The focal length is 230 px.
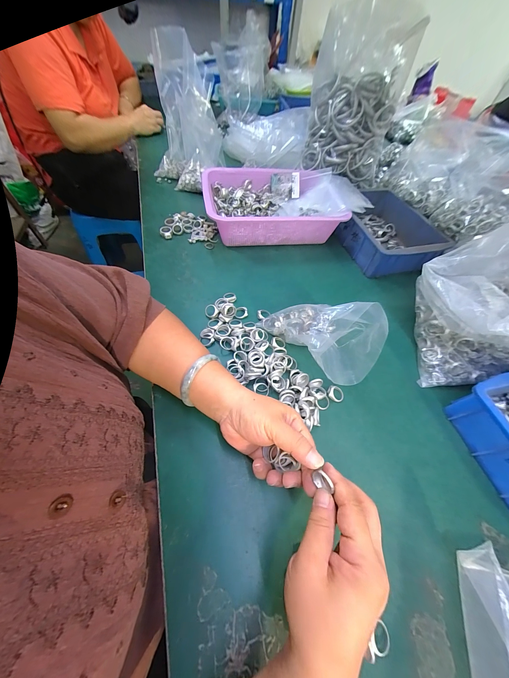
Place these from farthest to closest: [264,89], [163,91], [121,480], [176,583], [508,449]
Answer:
[264,89] → [163,91] → [508,449] → [176,583] → [121,480]

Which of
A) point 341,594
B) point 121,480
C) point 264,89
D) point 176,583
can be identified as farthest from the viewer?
point 264,89

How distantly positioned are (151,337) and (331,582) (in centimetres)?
27.4

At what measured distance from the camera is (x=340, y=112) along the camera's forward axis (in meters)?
0.53

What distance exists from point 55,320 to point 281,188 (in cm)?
57.6

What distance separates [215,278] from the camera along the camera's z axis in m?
0.44

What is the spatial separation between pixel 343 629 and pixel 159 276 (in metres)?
0.48

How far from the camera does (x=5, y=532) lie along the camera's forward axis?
0.449 feet

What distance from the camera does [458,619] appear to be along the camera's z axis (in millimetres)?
217

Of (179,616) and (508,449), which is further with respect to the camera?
(508,449)

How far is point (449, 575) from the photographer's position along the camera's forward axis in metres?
0.23

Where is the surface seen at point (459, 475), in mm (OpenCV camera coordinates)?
(260, 173, 288)

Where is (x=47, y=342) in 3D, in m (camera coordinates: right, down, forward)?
(-0.167, 0.003, 0.183)

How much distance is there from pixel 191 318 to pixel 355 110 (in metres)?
0.60

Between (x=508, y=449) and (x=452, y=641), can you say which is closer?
(x=452, y=641)

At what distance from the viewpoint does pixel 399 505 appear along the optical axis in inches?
10.46

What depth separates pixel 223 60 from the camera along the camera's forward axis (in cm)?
75.1

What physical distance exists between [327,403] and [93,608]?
0.945 feet

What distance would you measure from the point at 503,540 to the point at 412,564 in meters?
0.12

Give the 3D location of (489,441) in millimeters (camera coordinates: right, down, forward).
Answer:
(291, 127, 282)

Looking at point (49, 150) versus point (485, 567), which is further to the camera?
point (49, 150)

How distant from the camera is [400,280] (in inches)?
19.31

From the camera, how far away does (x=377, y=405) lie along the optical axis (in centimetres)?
33.3
